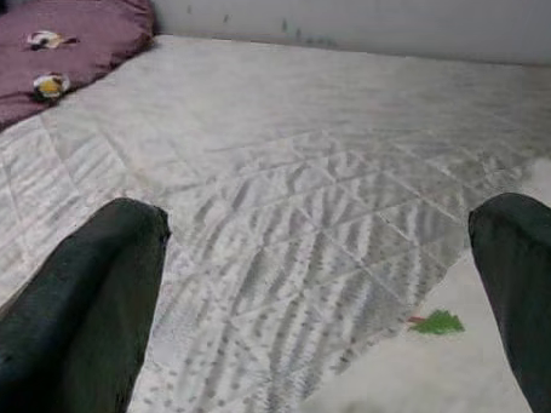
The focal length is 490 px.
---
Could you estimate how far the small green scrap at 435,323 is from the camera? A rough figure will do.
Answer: 41 centimeters
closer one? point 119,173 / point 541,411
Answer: point 541,411
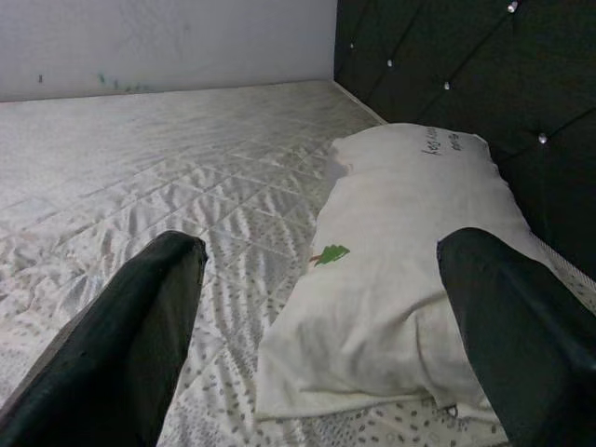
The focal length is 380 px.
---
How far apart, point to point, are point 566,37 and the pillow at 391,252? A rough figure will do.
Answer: 44 centimeters
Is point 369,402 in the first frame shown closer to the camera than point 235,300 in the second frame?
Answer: yes
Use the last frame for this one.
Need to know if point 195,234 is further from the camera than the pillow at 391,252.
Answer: yes
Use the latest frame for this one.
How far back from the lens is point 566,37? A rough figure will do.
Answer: 56 centimeters
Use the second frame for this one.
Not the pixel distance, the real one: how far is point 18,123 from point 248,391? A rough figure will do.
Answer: 103 centimeters
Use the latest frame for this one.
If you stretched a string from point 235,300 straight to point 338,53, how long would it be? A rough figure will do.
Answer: 106 centimeters
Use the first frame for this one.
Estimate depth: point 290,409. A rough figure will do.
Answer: 47 centimeters
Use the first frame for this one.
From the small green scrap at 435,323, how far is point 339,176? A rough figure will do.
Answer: 42 centimeters
